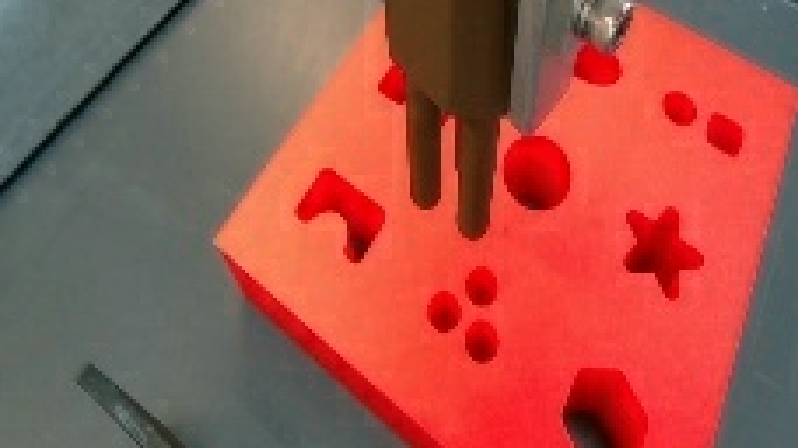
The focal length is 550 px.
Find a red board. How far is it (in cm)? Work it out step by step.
Pixel: (568, 369)
Opposite edges: (238, 205), (740, 334)
Size in pixels = √((740 - 238)² + (334 - 205)²) = 518 px
Physical size ≈ 24.1 cm
Distance from the camera = focal length · physical size / size in pixels = 550 · 24.1 / 518 = 25.6 cm
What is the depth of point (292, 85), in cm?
37.0
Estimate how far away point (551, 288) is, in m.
0.25
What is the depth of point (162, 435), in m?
0.22
